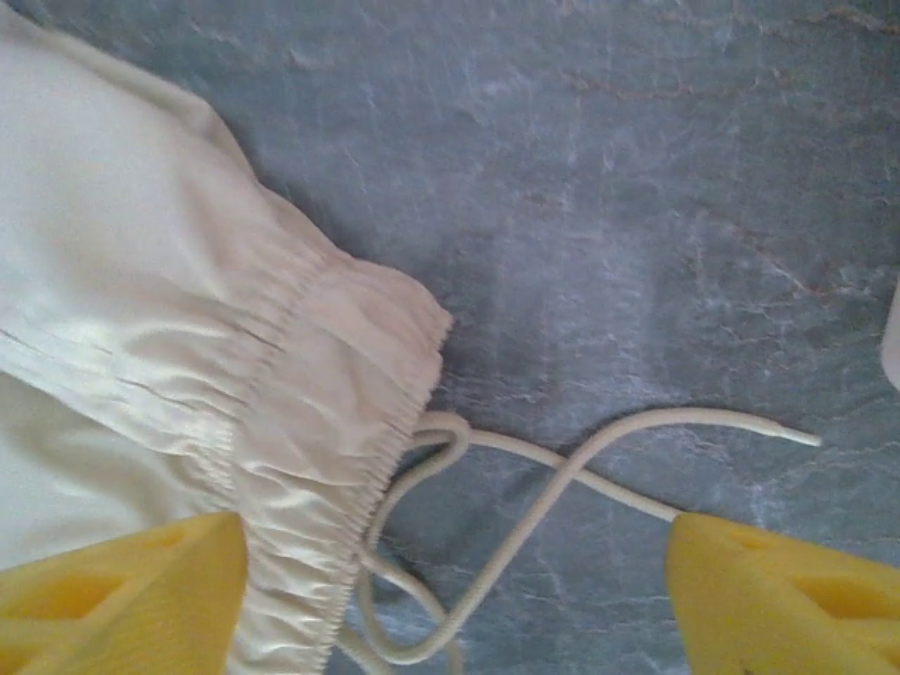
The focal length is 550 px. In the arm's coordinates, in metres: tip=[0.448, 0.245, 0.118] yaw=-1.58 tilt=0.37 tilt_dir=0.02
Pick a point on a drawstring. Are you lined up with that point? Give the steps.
Drawstring: at (439, 428)
Where the gripper would land: (459, 411)
Gap right in the image ~ -0.007 m
Gap up in the image ~ -0.006 m
Image right, in the arm's axes = (cos(yaw), sin(yaw)) = (cos(-1.58), sin(-1.58)) = (-0.009, -1.000)
Image up, in the arm's axes = (-sin(yaw), cos(yaw)) = (1.000, -0.009)
Move = gap right * image right + gap up * image up = -0.007 * (-0.009, -1.000) + (-0.006) * (1.000, -0.009) = (-0.006, 0.007) m
Goal = tip + move = (0.448, 0.245) + (-0.006, 0.007) = (0.442, 0.252) m
Length of the move = sqrt((-0.006)**2 + 0.007**2) = 0.009 m
Lined up (within 0.02 m)? 0.009 < 0.02, so yes
